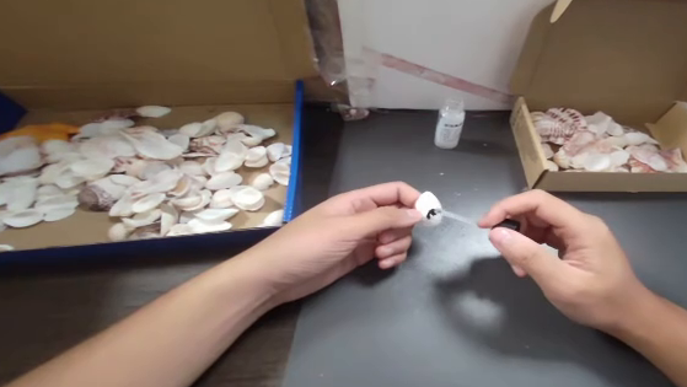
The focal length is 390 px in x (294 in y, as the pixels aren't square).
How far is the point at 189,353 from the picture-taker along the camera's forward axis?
0.787 feet

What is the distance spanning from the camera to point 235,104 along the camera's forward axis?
0.416m

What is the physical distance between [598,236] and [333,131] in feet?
0.928

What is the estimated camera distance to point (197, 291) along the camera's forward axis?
24.2cm

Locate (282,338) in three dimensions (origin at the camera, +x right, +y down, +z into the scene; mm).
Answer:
(-36, 124, 276)

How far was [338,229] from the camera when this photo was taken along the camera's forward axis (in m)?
0.238

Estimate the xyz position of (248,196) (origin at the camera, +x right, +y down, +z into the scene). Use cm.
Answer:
(-7.2, 0.2, 34.2)

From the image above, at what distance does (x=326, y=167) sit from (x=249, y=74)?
0.447 feet

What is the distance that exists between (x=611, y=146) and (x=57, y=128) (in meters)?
0.512

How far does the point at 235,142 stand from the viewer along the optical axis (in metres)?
0.370

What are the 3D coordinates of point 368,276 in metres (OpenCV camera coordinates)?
(0.020, 0.080, 0.294)

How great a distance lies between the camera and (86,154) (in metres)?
0.375

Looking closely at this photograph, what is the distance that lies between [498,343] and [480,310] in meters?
0.029

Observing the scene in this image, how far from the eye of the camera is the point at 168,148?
0.371 meters

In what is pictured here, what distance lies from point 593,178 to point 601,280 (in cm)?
17.2

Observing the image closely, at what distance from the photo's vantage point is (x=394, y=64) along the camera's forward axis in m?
0.340

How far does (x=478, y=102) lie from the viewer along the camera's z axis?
0.376 meters

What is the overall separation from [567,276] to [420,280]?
0.118 meters
